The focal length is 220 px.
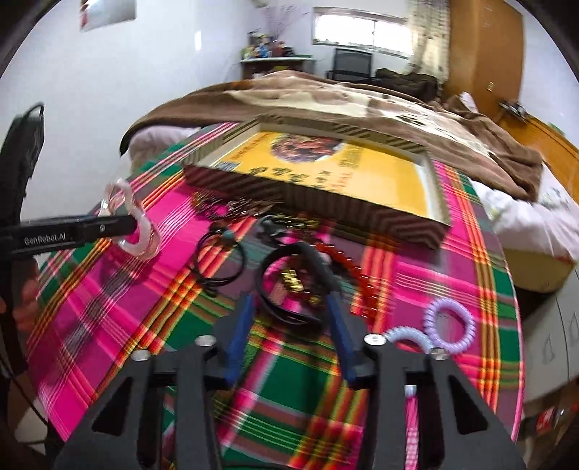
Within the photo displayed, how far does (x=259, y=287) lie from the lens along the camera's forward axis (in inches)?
6.06

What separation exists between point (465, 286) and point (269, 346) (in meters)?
0.189

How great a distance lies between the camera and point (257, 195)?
9.46 inches

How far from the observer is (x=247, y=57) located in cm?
175.0

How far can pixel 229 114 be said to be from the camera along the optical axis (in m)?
0.588

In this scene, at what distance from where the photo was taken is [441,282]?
16.9 cm

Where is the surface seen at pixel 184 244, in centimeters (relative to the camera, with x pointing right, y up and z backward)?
(-10.0, -0.2, -20.1)

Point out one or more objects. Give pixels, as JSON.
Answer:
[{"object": "black bracelet", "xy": [286, 286]}]

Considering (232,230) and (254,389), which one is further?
(232,230)

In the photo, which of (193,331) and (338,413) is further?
(193,331)

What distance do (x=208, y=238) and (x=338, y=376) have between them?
165 millimetres

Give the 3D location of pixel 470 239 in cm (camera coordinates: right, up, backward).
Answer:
(22.5, 0.4, -20.6)

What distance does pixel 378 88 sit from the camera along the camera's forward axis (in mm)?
1269

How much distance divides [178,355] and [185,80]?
6.347ft

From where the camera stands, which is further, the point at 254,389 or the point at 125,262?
the point at 125,262

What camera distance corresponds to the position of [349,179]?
273 mm

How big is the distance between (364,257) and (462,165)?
0.607 meters

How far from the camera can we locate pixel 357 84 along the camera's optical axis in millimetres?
1304
